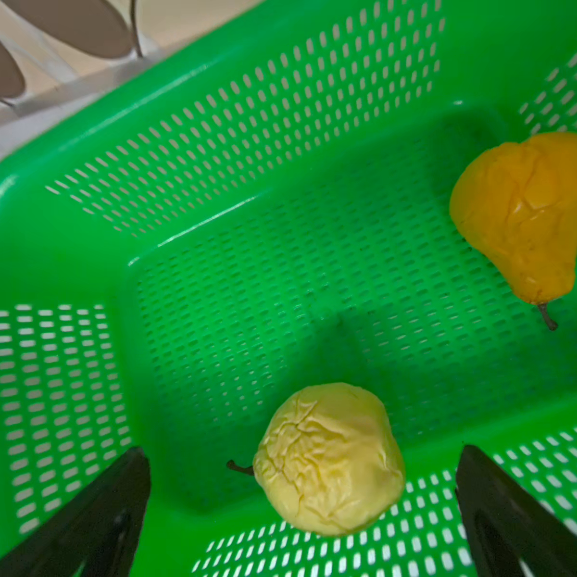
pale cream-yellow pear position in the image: (327, 459)
